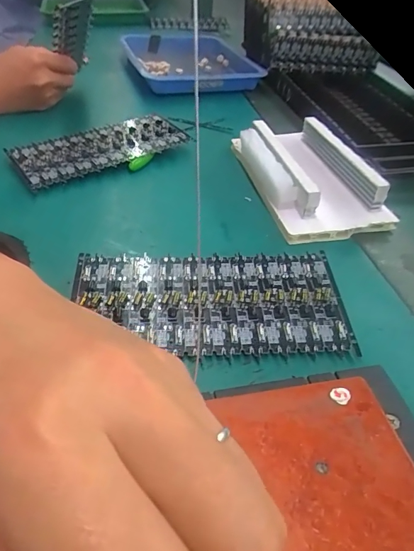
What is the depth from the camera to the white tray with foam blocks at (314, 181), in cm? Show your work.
Edge pixels: (231, 141), (398, 222)
Real span across the line of sight ≈ 16.3 cm
Apparent span = √((398 − 231)² + (222 − 141)²) = 186 px
Focal length ≈ 410 px
Depth = focal length × real span ÷ apparent span = 410 × 16.3 ÷ 186 = 35.9 cm
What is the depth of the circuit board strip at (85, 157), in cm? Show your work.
Edge pixels: (17, 170), (183, 131)
Real span across the line of sight ≈ 16.7 cm
Apparent span = √((183 − 17)² + (170 − 131)²) = 171 px
Depth = focal length × real span ÷ apparent span = 410 × 16.7 ÷ 171 = 40.0 cm
